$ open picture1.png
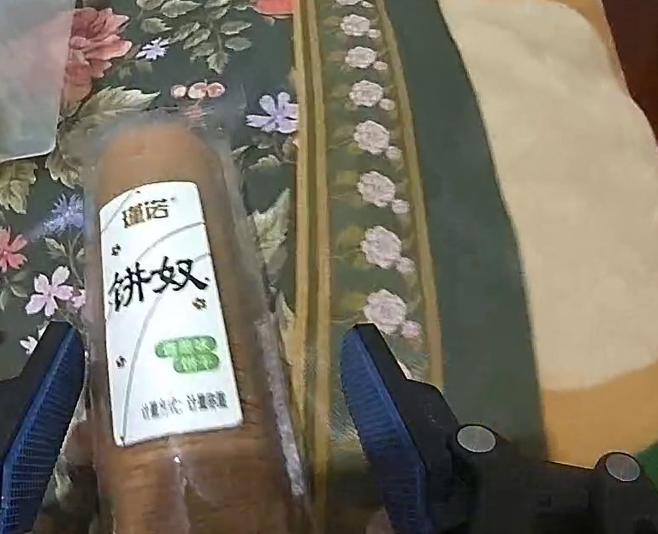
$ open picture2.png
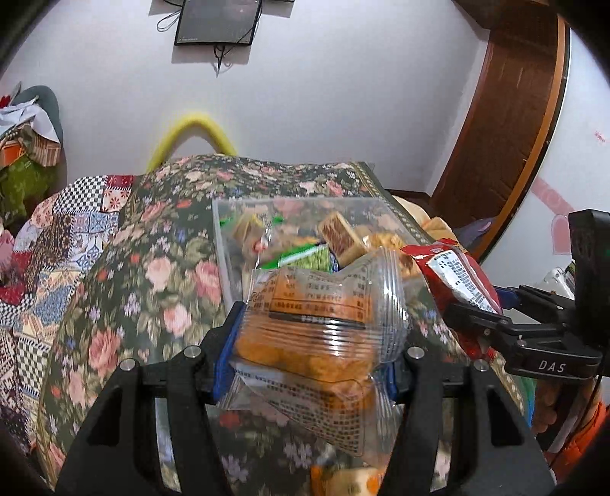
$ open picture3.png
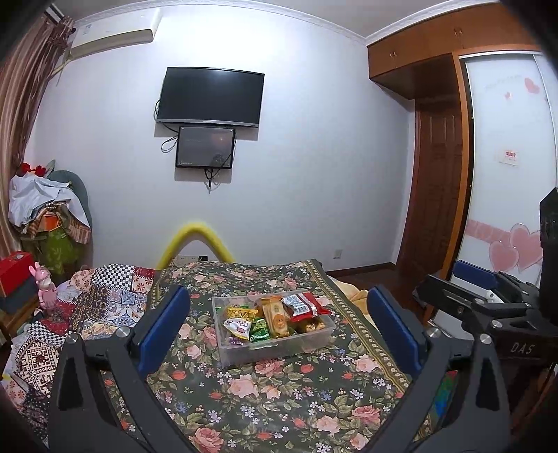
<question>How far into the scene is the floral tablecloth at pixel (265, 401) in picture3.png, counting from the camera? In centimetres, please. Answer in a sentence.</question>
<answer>The floral tablecloth at pixel (265, 401) in picture3.png is at a depth of 28.4 centimeters.</answer>
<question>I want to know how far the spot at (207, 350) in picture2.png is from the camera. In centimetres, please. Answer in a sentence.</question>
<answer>The distance from the camera to the spot at (207, 350) in picture2.png is 7.9 centimeters.</answer>
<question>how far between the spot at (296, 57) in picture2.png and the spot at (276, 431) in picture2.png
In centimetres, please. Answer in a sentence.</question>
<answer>The actual distance between the spot at (296, 57) in picture2.png and the spot at (276, 431) in picture2.png is close to 145.8 centimeters.</answer>
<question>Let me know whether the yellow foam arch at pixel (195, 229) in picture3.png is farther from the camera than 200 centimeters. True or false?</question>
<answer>False</answer>
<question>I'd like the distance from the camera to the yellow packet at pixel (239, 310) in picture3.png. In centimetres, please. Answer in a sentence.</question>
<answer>The yellow packet at pixel (239, 310) in picture3.png appears at a camera distance of 41.6 centimeters.</answer>
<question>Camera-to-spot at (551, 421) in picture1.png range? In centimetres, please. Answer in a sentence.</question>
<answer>The spot at (551, 421) in picture1.png is at a depth of 12.2 centimeters.</answer>
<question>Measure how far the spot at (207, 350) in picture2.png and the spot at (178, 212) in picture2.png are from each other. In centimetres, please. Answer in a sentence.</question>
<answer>The distance from the spot at (207, 350) in picture2.png to the spot at (178, 212) in picture2.png is 31.9 centimeters.</answer>
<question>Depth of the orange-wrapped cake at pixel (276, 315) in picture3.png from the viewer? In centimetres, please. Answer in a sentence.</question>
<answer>Looking through the camera, the orange-wrapped cake at pixel (276, 315) in picture3.png is about 41.5 centimeters away.</answer>
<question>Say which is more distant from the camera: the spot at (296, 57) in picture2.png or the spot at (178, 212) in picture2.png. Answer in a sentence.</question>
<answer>Looking at the spot at (296, 57) in picture2.png and the spot at (178, 212) in picture2.png, the one further back is the spot at (296, 57) in picture2.png.</answer>
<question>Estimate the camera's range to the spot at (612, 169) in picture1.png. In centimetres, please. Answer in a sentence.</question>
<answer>The estimated depth of the spot at (612, 169) in picture1.png from the camera is 18.7 centimeters.</answer>
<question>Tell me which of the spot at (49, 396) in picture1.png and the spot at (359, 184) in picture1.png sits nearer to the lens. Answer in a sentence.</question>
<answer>Of the spot at (49, 396) in picture1.png and the spot at (359, 184) in picture1.png, the shallower in depth is the spot at (49, 396) in picture1.png.</answer>
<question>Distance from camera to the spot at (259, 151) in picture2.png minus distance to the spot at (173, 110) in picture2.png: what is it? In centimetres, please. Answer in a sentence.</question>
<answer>The extra depth of the spot at (259, 151) in picture2.png over the spot at (173, 110) in picture2.png is 38.3 centimeters.</answer>
